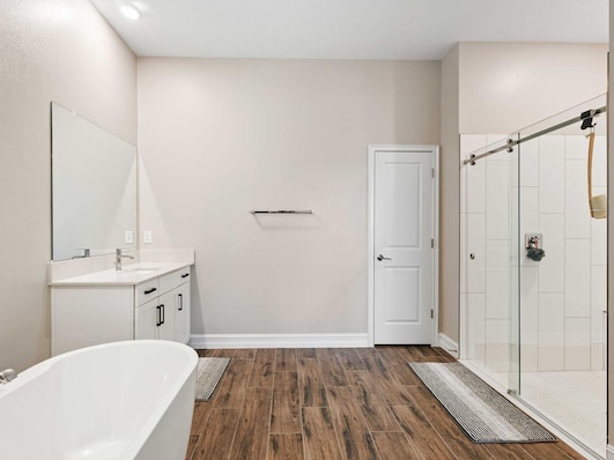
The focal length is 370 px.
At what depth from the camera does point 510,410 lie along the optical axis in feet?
8.09

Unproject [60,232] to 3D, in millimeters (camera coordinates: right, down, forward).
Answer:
(-1609, 18, 2330)

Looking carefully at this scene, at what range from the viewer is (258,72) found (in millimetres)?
3706

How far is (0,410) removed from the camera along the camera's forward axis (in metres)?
1.34

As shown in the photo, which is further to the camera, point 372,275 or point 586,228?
point 372,275

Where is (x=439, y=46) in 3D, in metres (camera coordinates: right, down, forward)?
(1.26, -1.74, 3.52)

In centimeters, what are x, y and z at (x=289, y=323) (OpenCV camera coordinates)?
(-18, 95, 375)

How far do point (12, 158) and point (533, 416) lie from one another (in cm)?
344

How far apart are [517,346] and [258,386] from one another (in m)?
1.94

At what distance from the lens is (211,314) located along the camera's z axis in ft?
12.1

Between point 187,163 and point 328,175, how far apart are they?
1.44 m

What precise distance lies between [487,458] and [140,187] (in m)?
3.53

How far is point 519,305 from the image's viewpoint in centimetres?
273

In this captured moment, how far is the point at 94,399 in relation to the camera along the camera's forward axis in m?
1.78

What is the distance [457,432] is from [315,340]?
1.75m

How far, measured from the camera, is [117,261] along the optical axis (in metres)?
2.92

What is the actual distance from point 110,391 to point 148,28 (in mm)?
2879

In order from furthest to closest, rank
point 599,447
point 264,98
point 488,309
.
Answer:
point 264,98 > point 488,309 > point 599,447

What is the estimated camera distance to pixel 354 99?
3776 millimetres

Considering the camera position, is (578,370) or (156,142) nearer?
(578,370)

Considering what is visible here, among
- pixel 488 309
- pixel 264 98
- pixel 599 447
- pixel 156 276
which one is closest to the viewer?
pixel 599 447

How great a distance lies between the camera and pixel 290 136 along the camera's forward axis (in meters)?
3.74

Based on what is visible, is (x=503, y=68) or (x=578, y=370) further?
(x=503, y=68)
